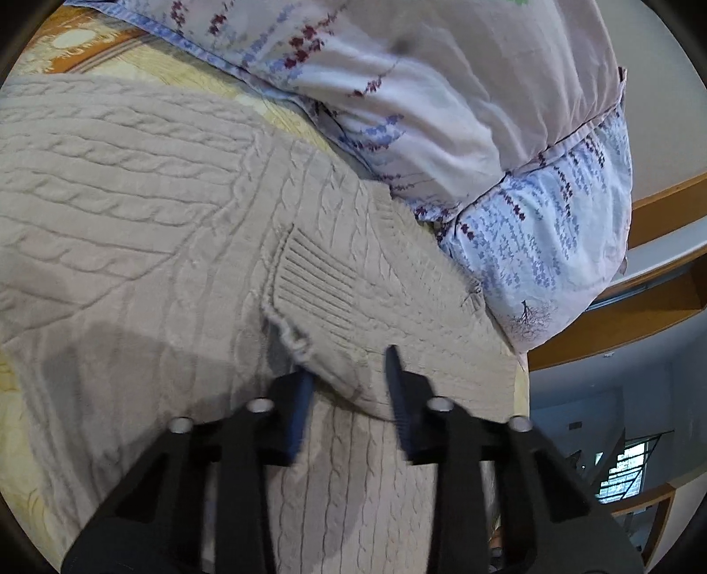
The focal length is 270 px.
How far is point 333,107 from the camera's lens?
6.71 inches

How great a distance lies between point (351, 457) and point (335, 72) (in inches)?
9.35

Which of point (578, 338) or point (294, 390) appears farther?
point (578, 338)

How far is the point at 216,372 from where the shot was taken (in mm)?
91

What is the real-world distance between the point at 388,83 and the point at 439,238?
188 mm

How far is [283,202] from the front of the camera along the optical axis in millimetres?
137

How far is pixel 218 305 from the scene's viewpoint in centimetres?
10.0

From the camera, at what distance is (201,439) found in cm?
6.5

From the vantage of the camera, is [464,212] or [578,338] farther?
[578,338]

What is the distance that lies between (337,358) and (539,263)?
303 mm

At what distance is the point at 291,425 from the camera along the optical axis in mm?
72

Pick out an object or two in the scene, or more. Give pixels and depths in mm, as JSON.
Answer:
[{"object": "sweater", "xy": [133, 199], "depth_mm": 78}]

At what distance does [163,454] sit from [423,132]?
0.238 meters

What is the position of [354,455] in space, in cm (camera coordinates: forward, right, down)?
(12.8, 0.1, 9.1)

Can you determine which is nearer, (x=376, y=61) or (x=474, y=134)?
(x=376, y=61)

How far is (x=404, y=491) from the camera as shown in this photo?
0.145 meters

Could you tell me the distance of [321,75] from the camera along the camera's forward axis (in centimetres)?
14.1

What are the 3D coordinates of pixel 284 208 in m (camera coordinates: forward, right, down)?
(0.137, -0.036, -0.042)
